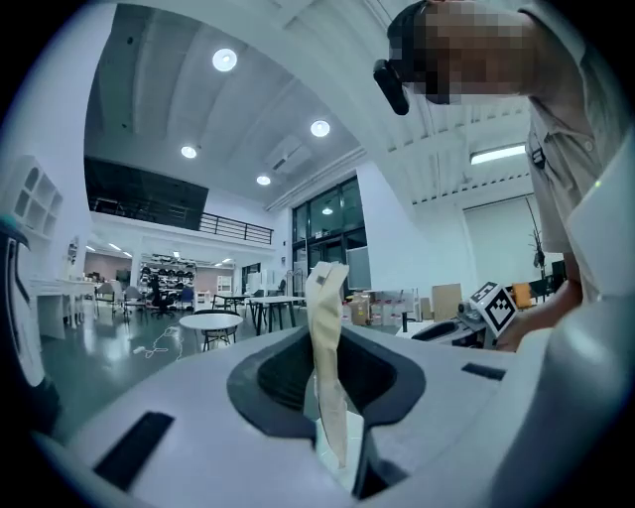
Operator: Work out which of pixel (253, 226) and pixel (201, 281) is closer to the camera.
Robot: pixel (253, 226)
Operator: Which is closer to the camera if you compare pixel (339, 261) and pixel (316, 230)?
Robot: pixel (339, 261)
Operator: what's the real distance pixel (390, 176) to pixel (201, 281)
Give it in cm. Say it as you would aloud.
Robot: one thousand sixty-seven centimetres
